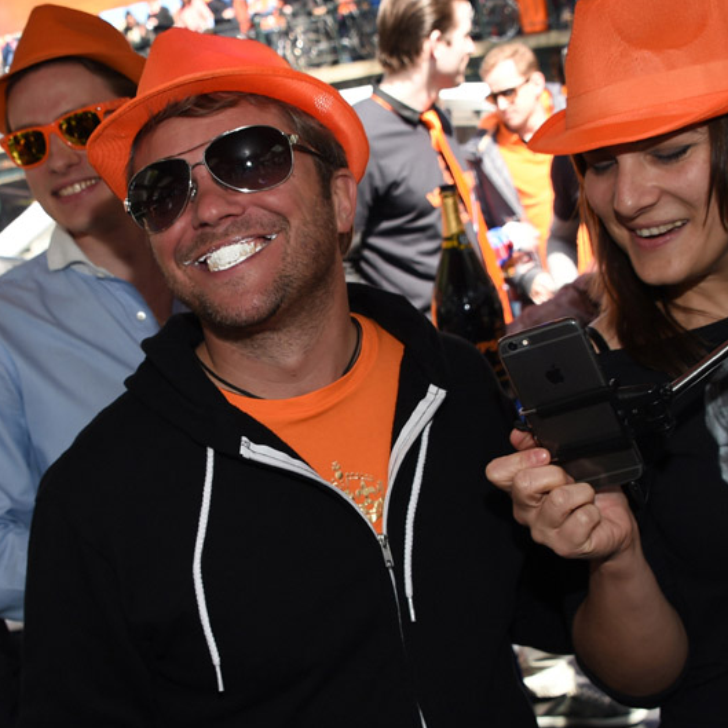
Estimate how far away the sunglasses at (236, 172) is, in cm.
112.5
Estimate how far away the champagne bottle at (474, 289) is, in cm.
234.0
